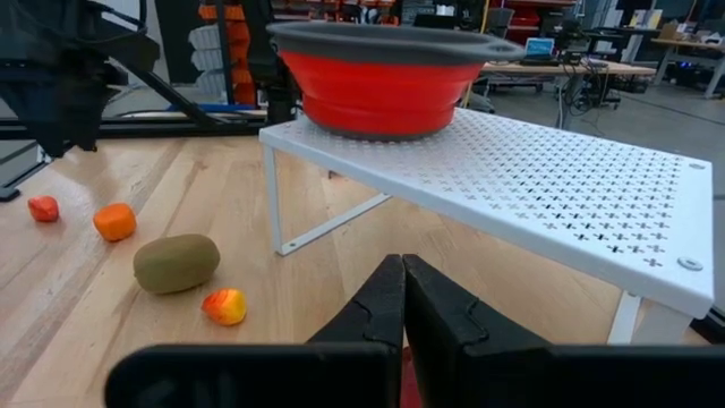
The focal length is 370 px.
**Figure out whether the white perforated metal stand at 597,202 lies left or right of the hand. Format: JSON**
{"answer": "right"}

**With 30 cm more along my pointing direction, would I still be short of the white perforated metal stand at 597,202? Format: JSON**
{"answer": false}

**Quick sanity check: is the glossy red bowl at 383,75 closer than 40 cm to the end effector tips? Format: JSON**
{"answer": true}

